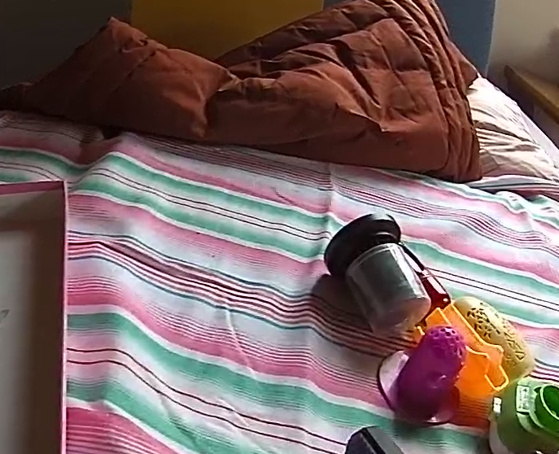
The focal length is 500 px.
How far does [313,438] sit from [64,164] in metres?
0.324

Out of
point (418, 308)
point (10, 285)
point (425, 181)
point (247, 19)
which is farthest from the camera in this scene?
point (247, 19)

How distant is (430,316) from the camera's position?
1.017 feet

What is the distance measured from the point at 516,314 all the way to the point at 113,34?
432 millimetres

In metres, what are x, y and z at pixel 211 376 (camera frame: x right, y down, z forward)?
(-0.035, 0.080, 0.258)

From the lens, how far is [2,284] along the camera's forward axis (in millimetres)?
271

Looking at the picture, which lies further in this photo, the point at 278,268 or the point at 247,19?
the point at 247,19

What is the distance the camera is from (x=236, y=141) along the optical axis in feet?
1.575

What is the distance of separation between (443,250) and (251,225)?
0.170m

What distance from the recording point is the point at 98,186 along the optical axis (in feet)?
1.223

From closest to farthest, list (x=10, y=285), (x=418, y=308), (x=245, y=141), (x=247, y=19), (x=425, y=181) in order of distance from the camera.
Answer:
(x=10, y=285) → (x=418, y=308) → (x=245, y=141) → (x=425, y=181) → (x=247, y=19)

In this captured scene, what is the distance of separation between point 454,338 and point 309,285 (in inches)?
4.34

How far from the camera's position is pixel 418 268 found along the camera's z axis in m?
0.352

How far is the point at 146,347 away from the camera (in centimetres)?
25.5

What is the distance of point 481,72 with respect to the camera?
1.000 meters

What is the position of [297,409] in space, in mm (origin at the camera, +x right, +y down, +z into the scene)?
(12, 94, 251)

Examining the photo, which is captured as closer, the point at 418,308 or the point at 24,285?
the point at 24,285

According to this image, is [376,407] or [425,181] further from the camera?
[425,181]

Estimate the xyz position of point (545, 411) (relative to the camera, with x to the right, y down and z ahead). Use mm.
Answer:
(156, 93, 238)

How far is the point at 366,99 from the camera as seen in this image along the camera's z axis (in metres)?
0.521

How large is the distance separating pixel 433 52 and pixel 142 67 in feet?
1.193

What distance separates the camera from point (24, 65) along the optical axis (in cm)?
96.4

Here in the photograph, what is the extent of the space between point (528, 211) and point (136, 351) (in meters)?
0.466
